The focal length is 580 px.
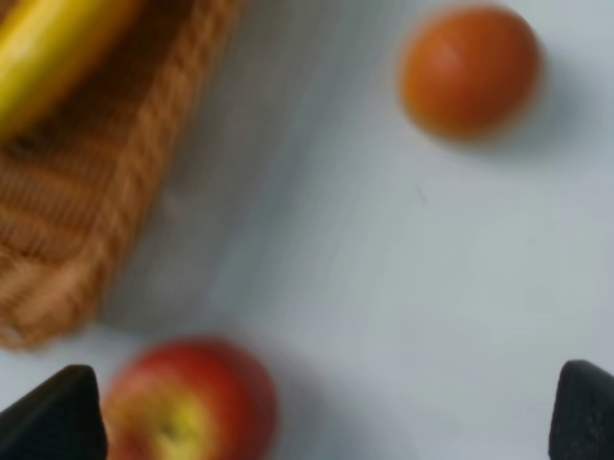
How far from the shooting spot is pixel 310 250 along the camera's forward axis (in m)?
0.316

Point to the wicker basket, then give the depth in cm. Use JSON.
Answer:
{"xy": [95, 211], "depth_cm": 30.9}

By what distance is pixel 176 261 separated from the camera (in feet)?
1.048

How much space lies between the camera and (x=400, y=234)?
31.2 cm

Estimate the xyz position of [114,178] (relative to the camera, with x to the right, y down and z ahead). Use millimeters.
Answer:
(-102, -27, 307)

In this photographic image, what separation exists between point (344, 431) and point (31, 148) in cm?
22.4

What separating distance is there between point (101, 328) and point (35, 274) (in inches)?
1.87

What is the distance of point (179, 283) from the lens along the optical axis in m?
0.318

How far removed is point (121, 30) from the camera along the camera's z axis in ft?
0.983

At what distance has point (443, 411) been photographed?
0.304 m

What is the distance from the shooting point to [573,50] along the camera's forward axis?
0.309 meters

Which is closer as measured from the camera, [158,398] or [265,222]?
[158,398]

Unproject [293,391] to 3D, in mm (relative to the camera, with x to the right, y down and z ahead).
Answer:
(-9, 85, 312)

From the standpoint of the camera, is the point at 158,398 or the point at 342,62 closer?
the point at 158,398

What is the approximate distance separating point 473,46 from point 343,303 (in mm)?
142

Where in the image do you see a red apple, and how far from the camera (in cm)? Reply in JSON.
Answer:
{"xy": [186, 402], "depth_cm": 24.9}

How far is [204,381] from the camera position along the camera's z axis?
25.4 centimetres

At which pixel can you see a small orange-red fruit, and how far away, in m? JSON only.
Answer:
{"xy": [469, 68], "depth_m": 0.266}

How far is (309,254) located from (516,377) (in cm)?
12.4
